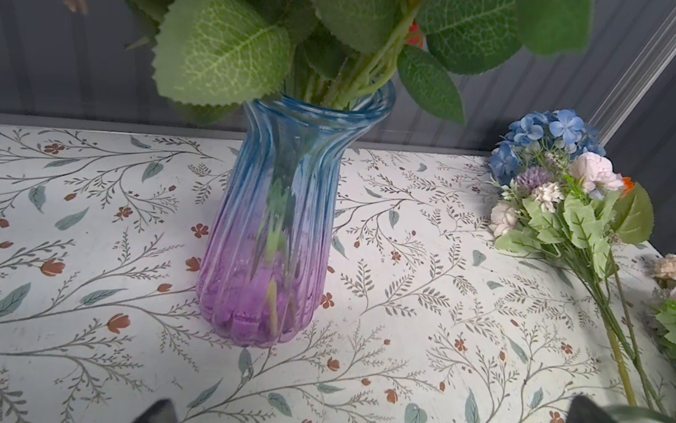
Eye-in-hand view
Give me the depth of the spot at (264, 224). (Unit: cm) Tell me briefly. That's 26.5 cm.
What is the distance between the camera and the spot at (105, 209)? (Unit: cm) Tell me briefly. 39.2 cm from the camera.
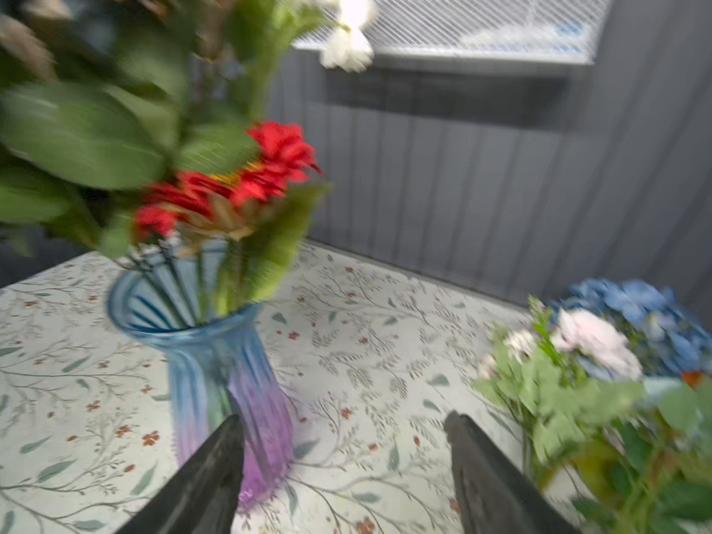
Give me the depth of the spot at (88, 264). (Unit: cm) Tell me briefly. That's 57.8 cm.
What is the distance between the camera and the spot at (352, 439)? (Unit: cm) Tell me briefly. 33.8 cm from the camera.
